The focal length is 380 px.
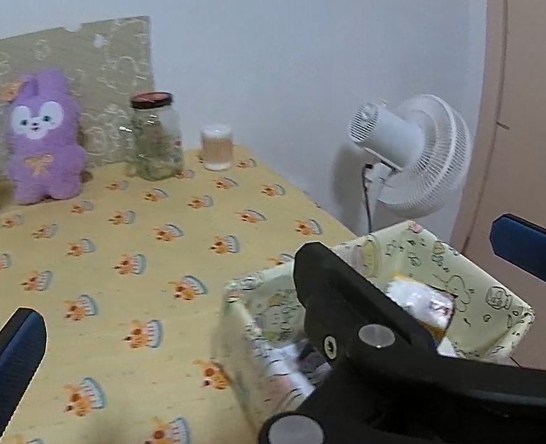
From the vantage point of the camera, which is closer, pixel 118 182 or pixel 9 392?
pixel 9 392

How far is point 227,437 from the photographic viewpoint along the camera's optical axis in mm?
249

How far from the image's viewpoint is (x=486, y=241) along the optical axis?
1204 millimetres

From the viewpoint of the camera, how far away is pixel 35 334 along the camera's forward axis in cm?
9.1

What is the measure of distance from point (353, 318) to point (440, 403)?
0.030 metres

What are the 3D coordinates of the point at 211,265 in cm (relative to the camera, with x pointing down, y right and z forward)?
(5.0, -7.0, 42.8)

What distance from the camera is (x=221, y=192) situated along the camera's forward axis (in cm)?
58.5

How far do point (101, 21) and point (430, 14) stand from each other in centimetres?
85.9

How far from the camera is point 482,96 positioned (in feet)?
3.493

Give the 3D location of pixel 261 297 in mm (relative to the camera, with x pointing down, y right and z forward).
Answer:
(55, -8, 270)

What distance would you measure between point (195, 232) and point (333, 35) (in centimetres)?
57.8

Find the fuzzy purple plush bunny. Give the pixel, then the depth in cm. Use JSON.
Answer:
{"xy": [44, 145], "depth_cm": 50.1}

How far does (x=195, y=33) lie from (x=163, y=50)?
2.72 inches

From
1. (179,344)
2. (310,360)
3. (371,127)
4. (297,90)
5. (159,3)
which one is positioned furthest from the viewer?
(297,90)

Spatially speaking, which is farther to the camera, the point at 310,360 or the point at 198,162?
the point at 198,162

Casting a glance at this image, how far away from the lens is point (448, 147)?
713mm

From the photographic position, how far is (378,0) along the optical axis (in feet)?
2.581

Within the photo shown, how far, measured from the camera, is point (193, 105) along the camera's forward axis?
2.304 ft
